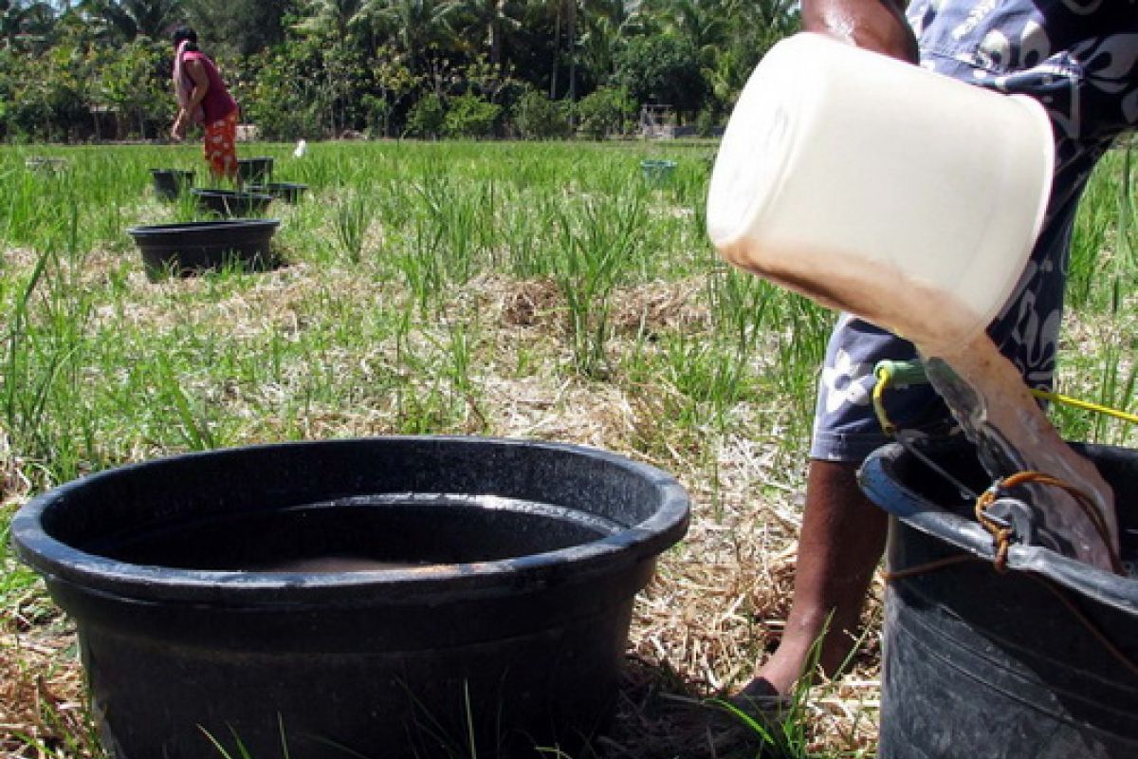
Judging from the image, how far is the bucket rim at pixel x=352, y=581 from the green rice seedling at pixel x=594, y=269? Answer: 5.3 feet.
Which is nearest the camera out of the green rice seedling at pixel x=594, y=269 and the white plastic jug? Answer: The white plastic jug.
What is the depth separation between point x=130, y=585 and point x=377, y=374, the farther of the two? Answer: 4.8 feet.
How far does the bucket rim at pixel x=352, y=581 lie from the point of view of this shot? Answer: 5.0 feet.
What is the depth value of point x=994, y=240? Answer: 4.4 feet.
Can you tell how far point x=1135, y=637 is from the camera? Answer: 4.3 feet.
